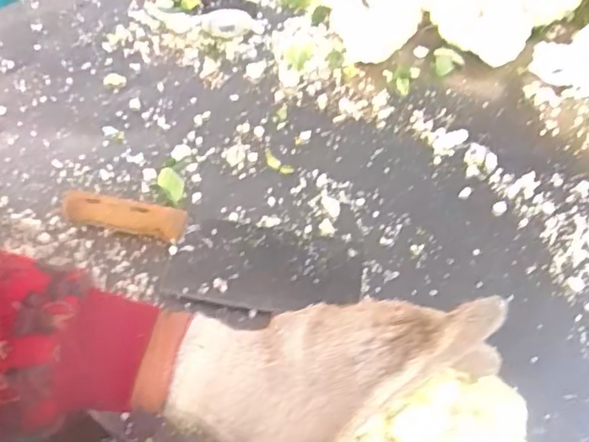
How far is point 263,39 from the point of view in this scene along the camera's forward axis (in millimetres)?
789

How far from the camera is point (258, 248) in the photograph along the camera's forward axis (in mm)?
571

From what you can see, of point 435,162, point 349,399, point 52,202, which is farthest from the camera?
point 435,162

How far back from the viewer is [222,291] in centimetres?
54.1

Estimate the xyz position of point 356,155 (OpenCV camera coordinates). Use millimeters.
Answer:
(70, -74, 672)

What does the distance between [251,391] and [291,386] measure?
21 millimetres

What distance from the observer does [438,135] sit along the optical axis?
0.69m

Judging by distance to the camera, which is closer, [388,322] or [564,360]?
[388,322]

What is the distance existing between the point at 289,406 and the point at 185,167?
0.38 m

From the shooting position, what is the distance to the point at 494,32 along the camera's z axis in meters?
0.78

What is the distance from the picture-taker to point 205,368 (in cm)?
32.3

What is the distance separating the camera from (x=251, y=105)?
71.3cm

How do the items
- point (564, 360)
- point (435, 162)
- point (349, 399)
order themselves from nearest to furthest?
point (349, 399), point (564, 360), point (435, 162)

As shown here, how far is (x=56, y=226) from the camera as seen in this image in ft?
1.92

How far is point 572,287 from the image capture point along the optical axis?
22.57 inches

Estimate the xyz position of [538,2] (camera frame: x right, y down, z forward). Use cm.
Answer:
(34.6, -31.1, 83.9)

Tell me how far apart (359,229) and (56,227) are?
0.991 feet

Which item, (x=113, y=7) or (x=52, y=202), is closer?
(x=52, y=202)

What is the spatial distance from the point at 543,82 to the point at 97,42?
579 millimetres

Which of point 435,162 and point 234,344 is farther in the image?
point 435,162

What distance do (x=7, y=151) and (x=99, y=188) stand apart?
0.406ft

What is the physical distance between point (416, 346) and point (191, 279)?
279 millimetres

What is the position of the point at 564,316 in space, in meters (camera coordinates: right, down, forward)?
(0.252, 0.090, 0.553)
